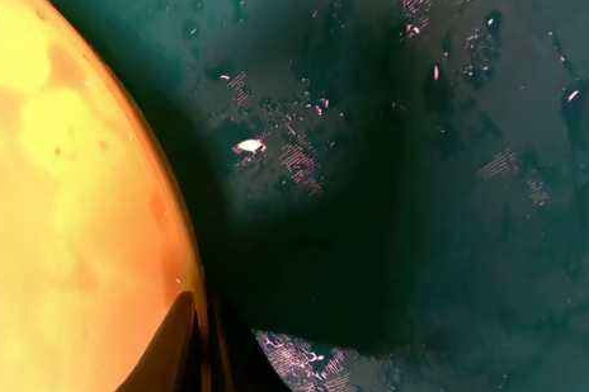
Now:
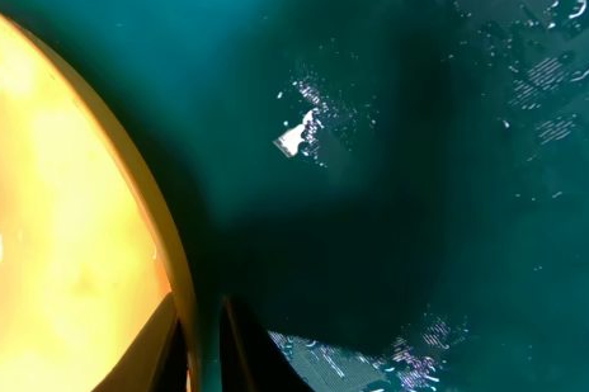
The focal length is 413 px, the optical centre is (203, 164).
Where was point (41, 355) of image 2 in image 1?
out of view
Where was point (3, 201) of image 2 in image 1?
out of view
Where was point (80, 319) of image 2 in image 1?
out of view
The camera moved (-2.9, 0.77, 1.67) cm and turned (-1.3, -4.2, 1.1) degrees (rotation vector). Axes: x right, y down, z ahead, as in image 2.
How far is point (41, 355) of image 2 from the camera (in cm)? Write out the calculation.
Same point in image 1: out of view, so can't triangulate
Depth ≈ 12.0 cm
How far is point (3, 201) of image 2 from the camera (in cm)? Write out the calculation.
Same point in image 1: out of view, so can't triangulate
Depth ≈ 11.4 cm
